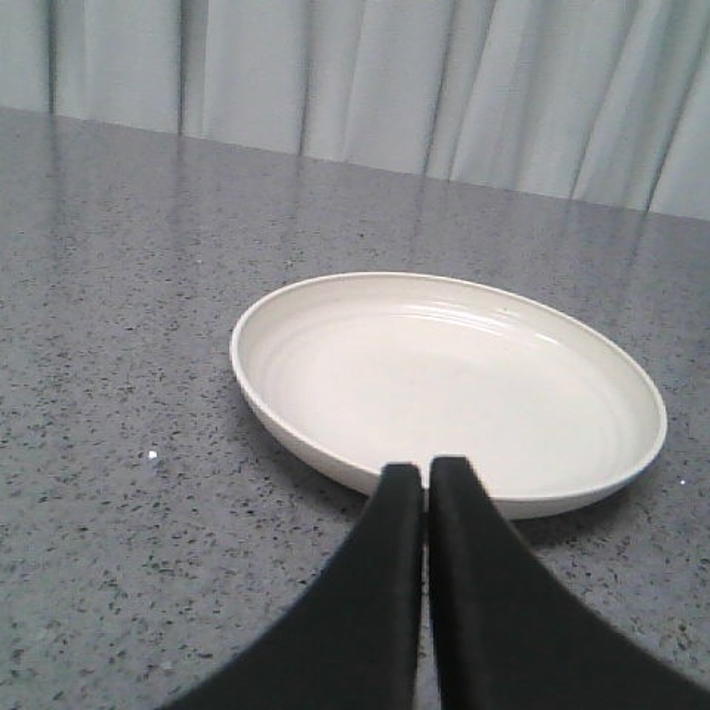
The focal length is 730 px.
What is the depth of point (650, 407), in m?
0.333
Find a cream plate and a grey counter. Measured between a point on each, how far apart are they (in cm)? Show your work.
Cream plate: at (453, 369), depth ≈ 37.1 cm
Grey counter: at (99, 488), depth ≈ 26.4 cm
Difference across the image ≈ 13.6 cm
Depth difference = 37.1 - 26.4 = 10.7 cm
Distance = sqrt(difference across the image^2 + depth difference^2) = sqrt(13.6^2 + 10.7^2) = 17.3 cm
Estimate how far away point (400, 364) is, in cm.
36.4
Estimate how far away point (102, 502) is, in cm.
25.8
